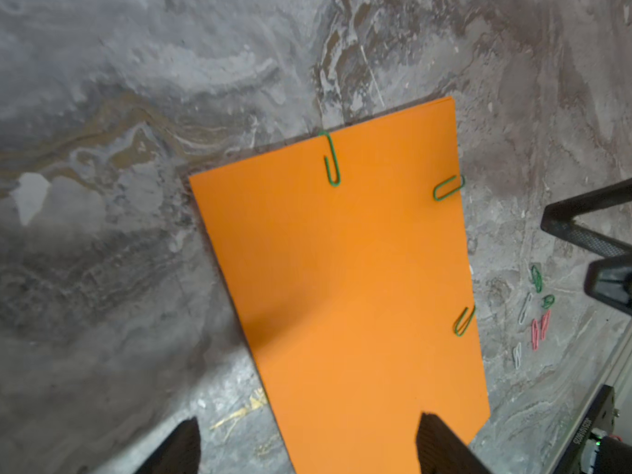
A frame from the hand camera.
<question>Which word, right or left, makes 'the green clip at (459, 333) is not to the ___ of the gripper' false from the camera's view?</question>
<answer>right</answer>
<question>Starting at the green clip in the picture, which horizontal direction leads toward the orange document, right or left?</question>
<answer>left</answer>
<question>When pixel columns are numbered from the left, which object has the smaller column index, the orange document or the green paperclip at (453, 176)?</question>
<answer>the orange document</answer>
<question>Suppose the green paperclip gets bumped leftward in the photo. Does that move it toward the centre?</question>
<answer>yes</answer>
